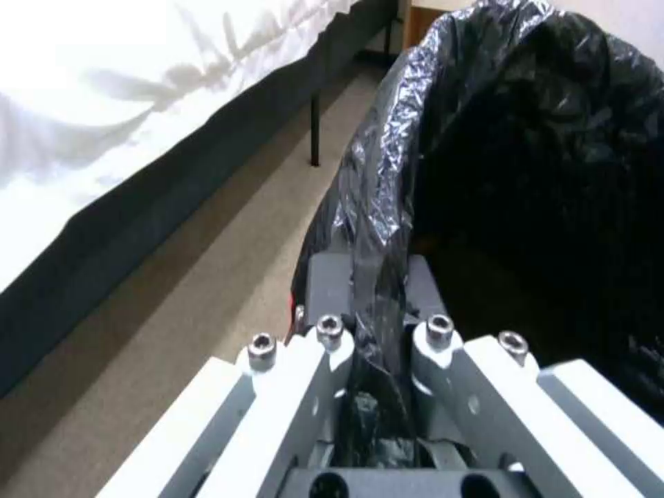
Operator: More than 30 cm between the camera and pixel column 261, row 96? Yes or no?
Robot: yes
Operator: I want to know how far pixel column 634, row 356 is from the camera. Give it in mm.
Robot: around 195 mm
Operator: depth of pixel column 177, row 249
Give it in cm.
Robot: around 75.2 cm
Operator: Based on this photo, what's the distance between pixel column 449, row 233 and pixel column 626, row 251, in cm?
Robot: around 9.4 cm
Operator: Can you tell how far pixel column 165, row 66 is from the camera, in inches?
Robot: around 13.6 in
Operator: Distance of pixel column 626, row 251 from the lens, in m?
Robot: around 0.186 m
